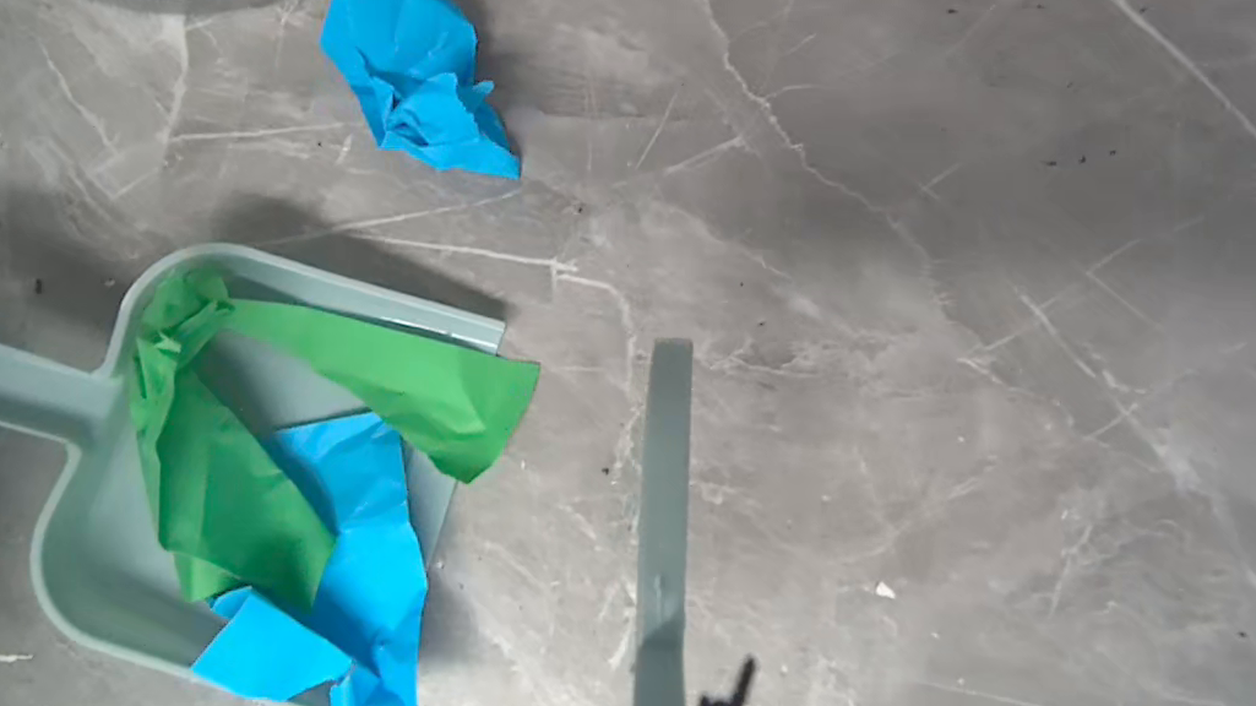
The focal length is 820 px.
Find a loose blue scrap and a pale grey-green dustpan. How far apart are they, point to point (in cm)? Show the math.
Loose blue scrap: at (423, 76), depth: about 28.4 cm
Pale grey-green dustpan: at (83, 579), depth: about 25.7 cm
Difference in the image plane: about 18.3 cm
Depth difference = 28.4 - 25.7 = 2.7 cm
Straight-line distance = sqrt(difference in the image plane^2 + depth difference^2) = sqrt(18.3^2 + 2.7^2) = 18.5 cm
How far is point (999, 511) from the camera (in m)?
0.27
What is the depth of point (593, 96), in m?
0.29
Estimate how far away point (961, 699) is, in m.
0.27
